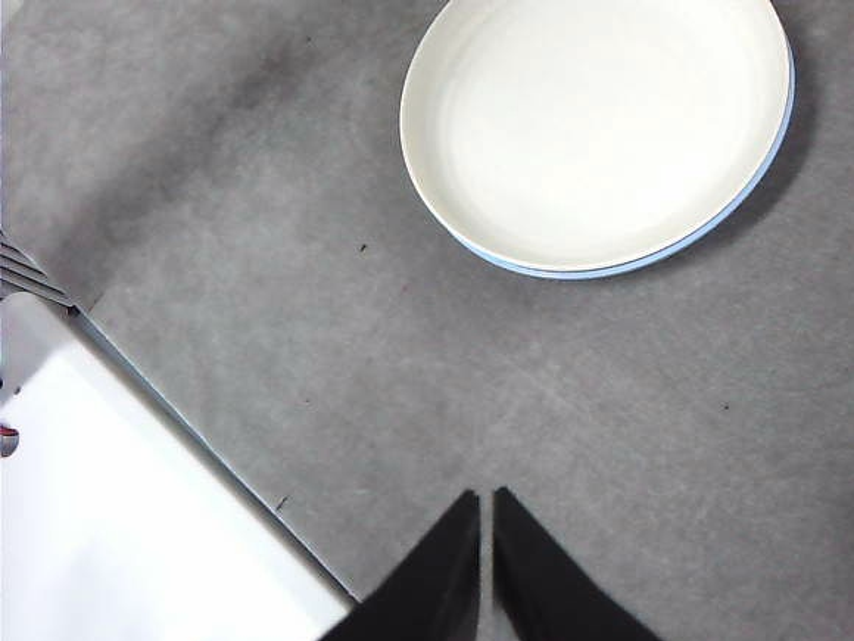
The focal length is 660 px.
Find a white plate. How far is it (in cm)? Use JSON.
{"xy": [583, 136], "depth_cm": 37.1}
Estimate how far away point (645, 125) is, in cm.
35.9
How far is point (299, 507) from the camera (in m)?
0.370
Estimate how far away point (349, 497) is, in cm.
36.2
